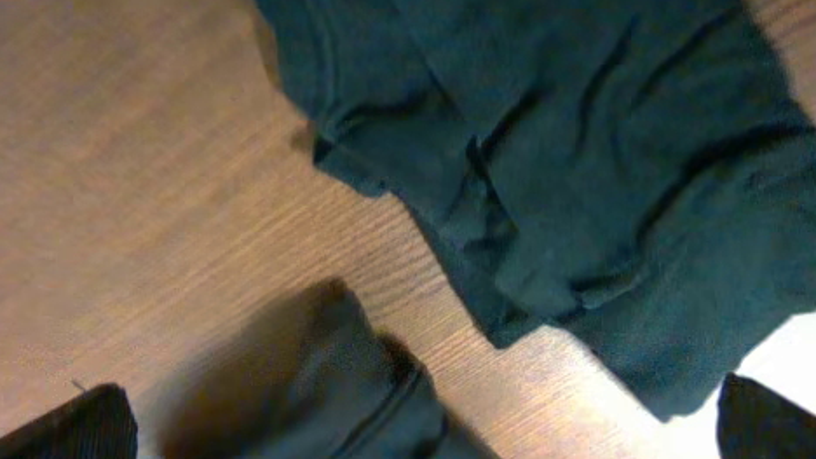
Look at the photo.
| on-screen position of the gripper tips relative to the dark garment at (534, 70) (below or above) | below |
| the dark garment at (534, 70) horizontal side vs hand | right |
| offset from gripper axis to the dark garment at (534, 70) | right: 4.9 cm, then up: 3.0 cm |
